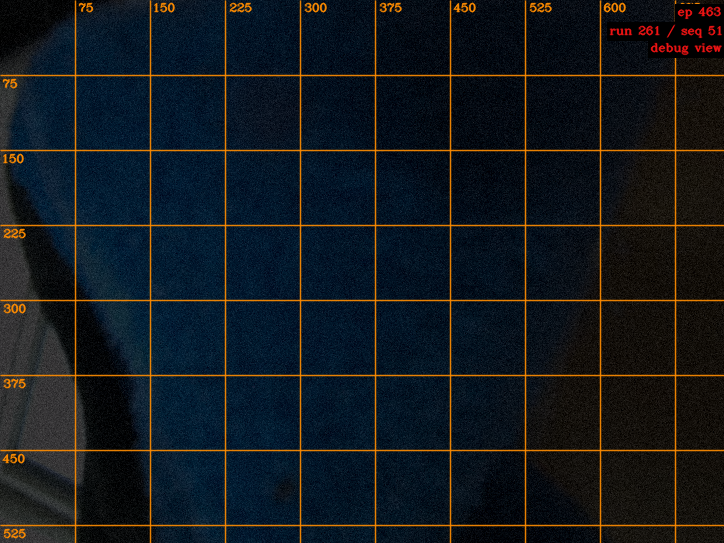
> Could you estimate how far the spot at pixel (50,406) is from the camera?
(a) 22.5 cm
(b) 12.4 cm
(b)
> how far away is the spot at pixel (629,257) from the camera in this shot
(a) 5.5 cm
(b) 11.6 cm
(b)
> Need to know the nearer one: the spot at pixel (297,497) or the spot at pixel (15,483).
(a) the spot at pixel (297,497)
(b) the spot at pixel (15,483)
(a)
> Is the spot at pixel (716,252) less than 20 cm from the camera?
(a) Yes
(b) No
(a)
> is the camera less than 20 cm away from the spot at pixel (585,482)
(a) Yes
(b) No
(a)
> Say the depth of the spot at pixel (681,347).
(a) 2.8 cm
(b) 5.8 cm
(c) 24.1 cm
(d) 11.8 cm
(d)
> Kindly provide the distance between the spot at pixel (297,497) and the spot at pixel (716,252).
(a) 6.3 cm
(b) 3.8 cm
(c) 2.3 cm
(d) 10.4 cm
(d)
